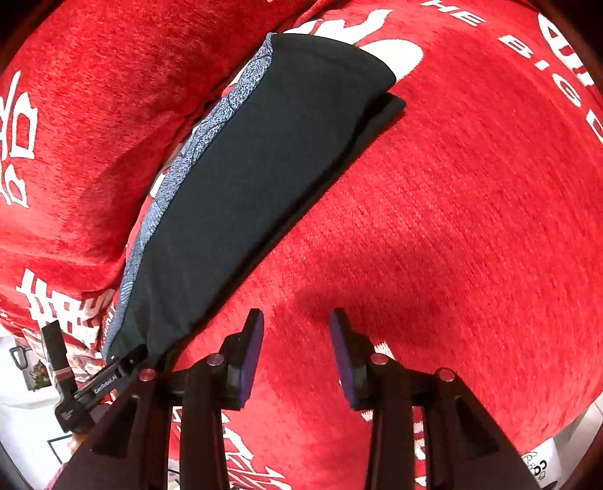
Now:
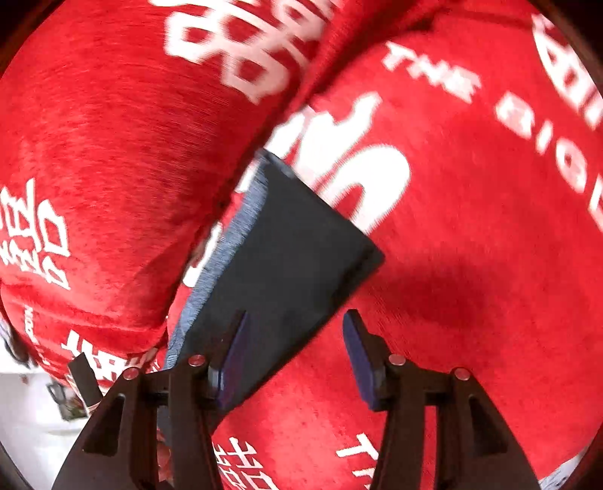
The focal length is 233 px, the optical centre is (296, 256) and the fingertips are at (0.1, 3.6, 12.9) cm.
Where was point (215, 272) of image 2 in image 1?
[191, 156]
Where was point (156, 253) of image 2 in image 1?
[128, 146]
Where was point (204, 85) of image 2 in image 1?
out of view
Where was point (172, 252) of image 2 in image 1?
[145, 151]
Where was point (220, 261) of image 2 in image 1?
[200, 142]
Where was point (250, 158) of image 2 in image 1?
[250, 56]
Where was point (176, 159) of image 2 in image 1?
[177, 36]
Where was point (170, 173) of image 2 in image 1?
[167, 50]
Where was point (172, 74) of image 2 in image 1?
out of view
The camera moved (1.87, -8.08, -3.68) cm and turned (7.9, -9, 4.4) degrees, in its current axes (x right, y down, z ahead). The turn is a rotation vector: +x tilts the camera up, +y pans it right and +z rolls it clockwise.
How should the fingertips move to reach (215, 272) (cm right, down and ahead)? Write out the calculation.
Match in image 1: (191, 156)
Lens distortion: too large to triangulate
Depth by eye ≈ 26.5 cm
Right of the camera ≈ -9.6 cm
Down from the camera ≈ 1.9 cm
Offset = (right, down, depth) − fingertips = (-9.6, 1.9, 26.5) − (0.1, 3.6, 12.9) = (-9.7, -1.7, 13.6) cm
Would the fingertips close on that exact spot? no
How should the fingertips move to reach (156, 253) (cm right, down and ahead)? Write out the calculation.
Match in image 1: (128, 146)
Lens distortion: too large to triangulate
Depth by eye ≈ 28.3 cm
Right of the camera ≈ -19.5 cm
Down from the camera ≈ -0.5 cm
Offset = (right, down, depth) − fingertips = (-19.5, -0.5, 28.3) − (0.1, 3.6, 12.9) = (-19.6, -4.1, 15.4) cm
Would the fingertips close on that exact spot? no
